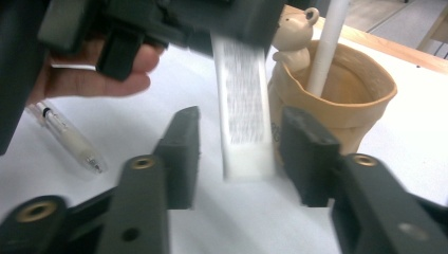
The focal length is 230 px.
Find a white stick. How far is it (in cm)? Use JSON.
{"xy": [338, 16], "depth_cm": 15.0}
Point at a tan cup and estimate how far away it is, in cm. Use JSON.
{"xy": [359, 90], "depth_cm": 16.7}
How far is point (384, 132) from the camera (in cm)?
21.5
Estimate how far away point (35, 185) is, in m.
0.169
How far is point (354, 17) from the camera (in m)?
2.077
